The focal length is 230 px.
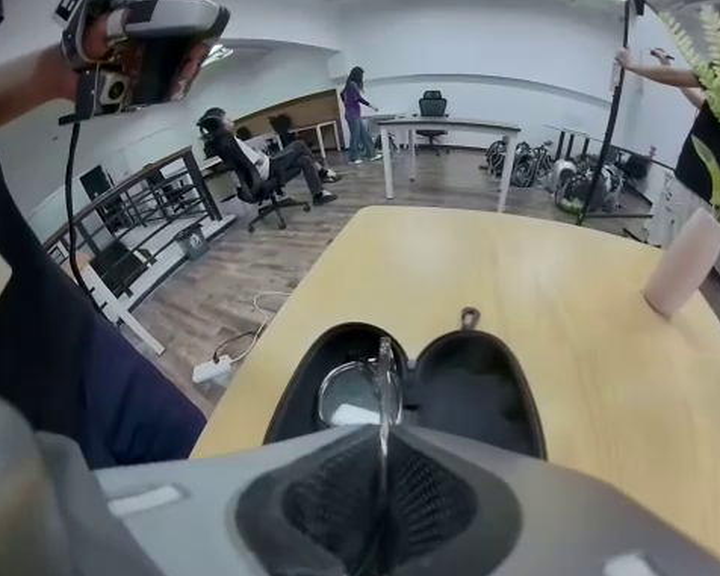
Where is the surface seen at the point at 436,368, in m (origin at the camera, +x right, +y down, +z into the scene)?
(0.052, 0.055, 0.145)

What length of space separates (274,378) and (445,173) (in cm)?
356.6

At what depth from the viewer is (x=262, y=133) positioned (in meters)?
5.401

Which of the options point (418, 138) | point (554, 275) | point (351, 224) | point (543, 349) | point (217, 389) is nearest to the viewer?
point (543, 349)

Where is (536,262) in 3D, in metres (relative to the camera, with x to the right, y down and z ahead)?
(0.222, -0.038, 0.242)

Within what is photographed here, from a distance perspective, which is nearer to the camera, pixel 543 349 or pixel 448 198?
pixel 543 349

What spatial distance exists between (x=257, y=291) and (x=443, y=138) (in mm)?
4754

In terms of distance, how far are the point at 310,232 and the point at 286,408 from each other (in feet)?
6.928

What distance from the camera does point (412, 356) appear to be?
18.2 cm

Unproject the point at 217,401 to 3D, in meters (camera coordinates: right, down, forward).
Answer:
(-0.733, 0.548, 0.982)

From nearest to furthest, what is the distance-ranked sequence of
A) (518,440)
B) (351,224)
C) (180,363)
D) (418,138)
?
(518,440), (351,224), (180,363), (418,138)

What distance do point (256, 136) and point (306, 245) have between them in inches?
224.53

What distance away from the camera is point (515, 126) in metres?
1.472

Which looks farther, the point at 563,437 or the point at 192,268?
the point at 192,268

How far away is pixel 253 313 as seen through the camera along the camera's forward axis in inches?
55.50

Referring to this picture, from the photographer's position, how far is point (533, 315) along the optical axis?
0.612 ft

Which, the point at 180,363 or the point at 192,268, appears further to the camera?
the point at 192,268

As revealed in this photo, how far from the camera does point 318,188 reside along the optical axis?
243.4 cm

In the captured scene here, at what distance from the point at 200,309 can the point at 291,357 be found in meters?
1.760

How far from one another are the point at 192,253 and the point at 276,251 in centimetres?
103.3

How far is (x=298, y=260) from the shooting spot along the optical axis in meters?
1.774

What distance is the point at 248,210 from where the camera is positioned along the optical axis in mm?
2933

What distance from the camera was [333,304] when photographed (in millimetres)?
246
